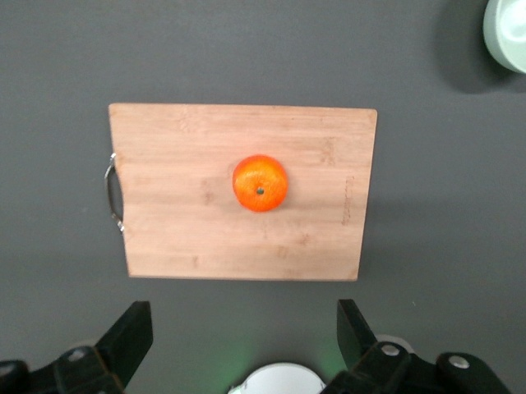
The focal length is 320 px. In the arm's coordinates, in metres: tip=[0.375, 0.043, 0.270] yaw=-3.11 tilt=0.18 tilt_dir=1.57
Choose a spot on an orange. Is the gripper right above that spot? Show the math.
Orange: pixel (260, 183)
Where the gripper would land: (257, 204)
Error right in the image ≈ 0.005 m
Error up in the image ≈ 0.026 m
Image right, in the arm's axes = (cos(yaw), sin(yaw)) = (cos(-3.11), sin(-3.11)) = (-1.000, -0.032)
Image up, in the arm's axes = (-sin(yaw), cos(yaw)) = (0.032, -1.000)
Move = error right × image right + error up × image up = 0.005 × (-1.000, -0.032) + 0.026 × (0.032, -1.000) = (-0.004, -0.026) m
Goal = tip + move = (0.375, 0.043) + (-0.004, -0.026) = (0.371, 0.017) m
Distance to move = √((-0.004)² + (-0.026)²) = 0.026 m
Lined up (within 0.02 m)? 0.026 ≥ 0.02, so no
